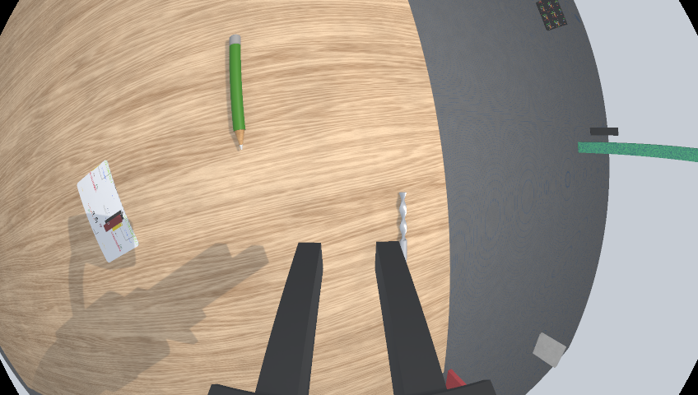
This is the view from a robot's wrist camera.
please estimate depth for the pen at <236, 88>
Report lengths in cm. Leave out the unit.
15.8
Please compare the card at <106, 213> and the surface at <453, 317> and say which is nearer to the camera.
card at <106, 213>
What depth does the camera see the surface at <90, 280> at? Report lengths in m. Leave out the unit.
0.135
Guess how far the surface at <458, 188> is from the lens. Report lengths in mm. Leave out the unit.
1092
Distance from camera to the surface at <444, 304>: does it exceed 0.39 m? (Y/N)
N
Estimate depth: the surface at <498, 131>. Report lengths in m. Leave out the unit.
1.141
